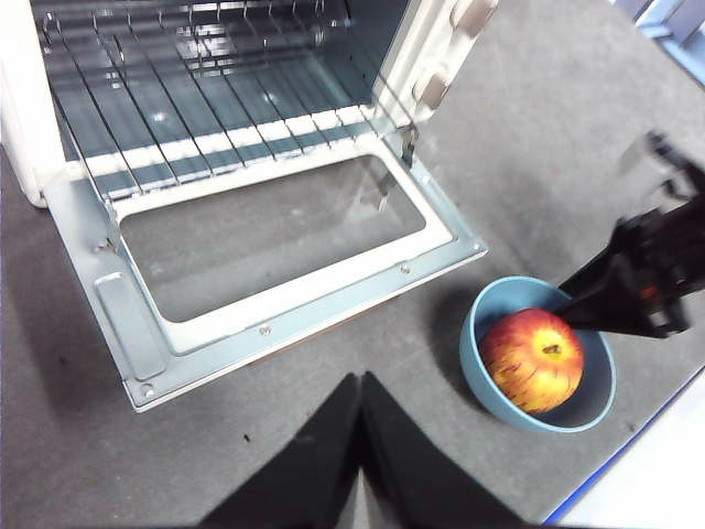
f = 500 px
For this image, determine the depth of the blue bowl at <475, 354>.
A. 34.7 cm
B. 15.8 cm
A.
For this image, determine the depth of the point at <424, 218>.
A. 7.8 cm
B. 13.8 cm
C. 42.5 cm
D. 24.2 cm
C.
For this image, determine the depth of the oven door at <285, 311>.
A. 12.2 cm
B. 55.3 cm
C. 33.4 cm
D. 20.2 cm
C.
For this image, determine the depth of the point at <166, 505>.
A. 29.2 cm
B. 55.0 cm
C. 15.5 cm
A.
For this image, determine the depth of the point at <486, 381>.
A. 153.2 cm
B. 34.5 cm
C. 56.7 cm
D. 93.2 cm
B.
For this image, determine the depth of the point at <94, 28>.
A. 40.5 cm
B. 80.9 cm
A.
